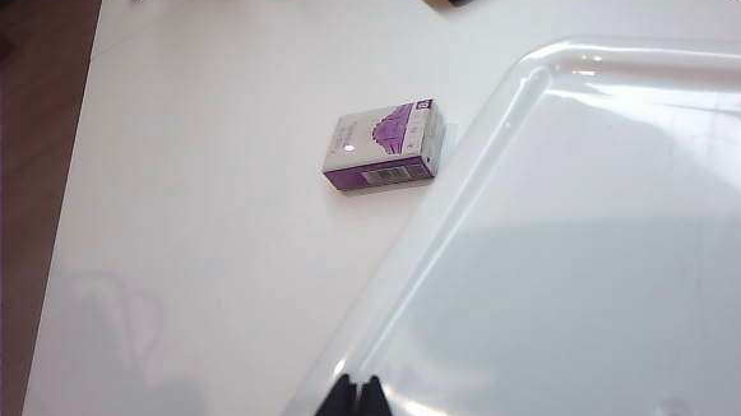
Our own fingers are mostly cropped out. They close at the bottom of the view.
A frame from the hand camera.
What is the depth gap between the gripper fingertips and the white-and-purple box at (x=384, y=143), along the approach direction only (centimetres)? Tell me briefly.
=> 27.4 centimeters forward.
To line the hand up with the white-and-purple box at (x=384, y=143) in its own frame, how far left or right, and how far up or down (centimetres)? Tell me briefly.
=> The gripper should go 1.7 centimeters left and 10.1 centimeters down.
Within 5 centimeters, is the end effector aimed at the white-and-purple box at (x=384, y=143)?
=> no
